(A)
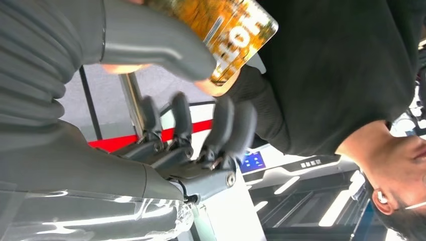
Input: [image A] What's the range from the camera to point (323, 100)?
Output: 453 millimetres
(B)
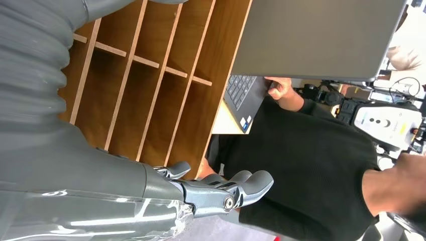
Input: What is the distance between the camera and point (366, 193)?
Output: 566 millimetres
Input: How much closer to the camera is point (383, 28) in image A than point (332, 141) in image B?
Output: 229 millimetres
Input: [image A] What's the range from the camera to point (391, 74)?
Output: 426 millimetres
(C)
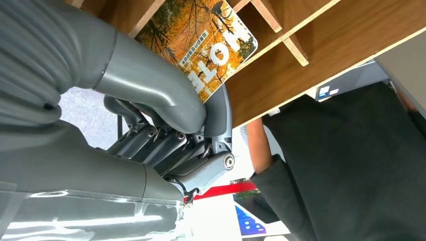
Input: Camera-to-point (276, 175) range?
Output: 564 millimetres
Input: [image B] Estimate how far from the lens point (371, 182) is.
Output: 569 millimetres
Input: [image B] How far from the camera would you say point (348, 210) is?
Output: 560 millimetres
